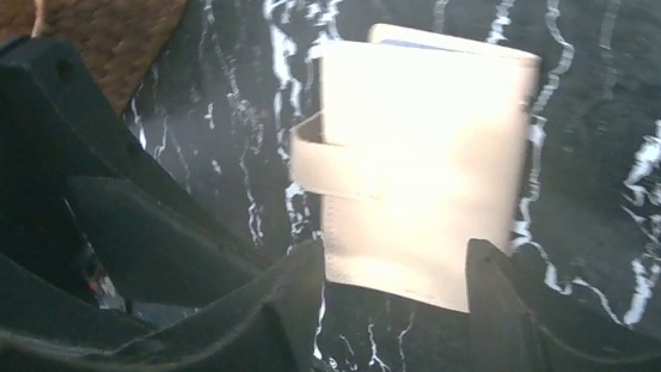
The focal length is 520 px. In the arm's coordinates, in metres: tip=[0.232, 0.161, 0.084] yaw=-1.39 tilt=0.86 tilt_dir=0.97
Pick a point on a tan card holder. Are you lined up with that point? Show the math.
Tan card holder: at (409, 150)
Where the gripper would land if lowered vertically: (487, 187)
Error right in the image ≈ -0.026 m
Error up in the image ≈ 0.013 m
Image right, in the arm's axes = (cos(yaw), sin(yaw)) = (cos(-1.39), sin(-1.39)) = (0.180, -0.984)
Image up, in the arm's axes = (-sin(yaw), cos(yaw)) = (0.984, 0.180)
Move = error right * image right + error up * image up = -0.026 * (0.180, -0.984) + 0.013 * (0.984, 0.180) = (0.008, 0.028) m
Goal = tip + move = (0.232, 0.161) + (0.008, 0.028) = (0.240, 0.189) m
Length of the move = sqrt(0.008^2 + 0.028^2) = 0.029 m
Lined up (within 0.02 m)? 0.029 >= 0.02, so no
